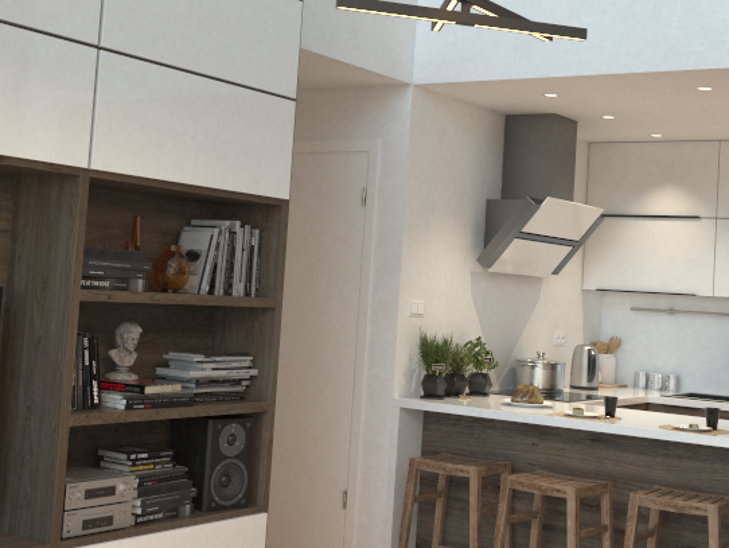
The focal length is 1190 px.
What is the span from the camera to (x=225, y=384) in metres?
4.51

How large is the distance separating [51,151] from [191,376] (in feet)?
3.44

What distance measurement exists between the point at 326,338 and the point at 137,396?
211 centimetres

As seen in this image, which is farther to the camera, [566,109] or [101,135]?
[566,109]

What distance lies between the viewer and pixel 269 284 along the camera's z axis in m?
4.63

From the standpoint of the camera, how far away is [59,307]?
3.82 metres

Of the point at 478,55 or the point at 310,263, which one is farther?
the point at 310,263

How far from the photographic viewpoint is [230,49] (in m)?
4.30

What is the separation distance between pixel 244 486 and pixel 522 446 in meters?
1.67

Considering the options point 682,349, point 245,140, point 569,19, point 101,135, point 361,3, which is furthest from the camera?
point 682,349

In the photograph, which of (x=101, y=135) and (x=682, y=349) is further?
(x=682, y=349)

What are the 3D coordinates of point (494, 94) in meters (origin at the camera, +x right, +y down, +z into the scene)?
(0.66, -0.91, 6.04)

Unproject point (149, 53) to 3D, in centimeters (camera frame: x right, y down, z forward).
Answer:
(-71, -74, 399)

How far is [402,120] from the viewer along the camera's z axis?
5.92 meters

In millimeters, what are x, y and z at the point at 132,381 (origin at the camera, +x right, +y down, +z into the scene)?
(-806, 372, 4236)

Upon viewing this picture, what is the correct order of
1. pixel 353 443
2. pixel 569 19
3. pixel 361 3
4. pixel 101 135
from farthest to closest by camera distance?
pixel 353 443, pixel 569 19, pixel 101 135, pixel 361 3

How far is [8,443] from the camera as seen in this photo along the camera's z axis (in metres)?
3.93

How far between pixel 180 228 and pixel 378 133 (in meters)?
1.67

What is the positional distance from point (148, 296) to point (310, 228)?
7.29 feet

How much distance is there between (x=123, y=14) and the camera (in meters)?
3.88

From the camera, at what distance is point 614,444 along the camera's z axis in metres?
5.43

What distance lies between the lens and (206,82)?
4.21 m

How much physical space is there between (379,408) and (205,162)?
2088mm
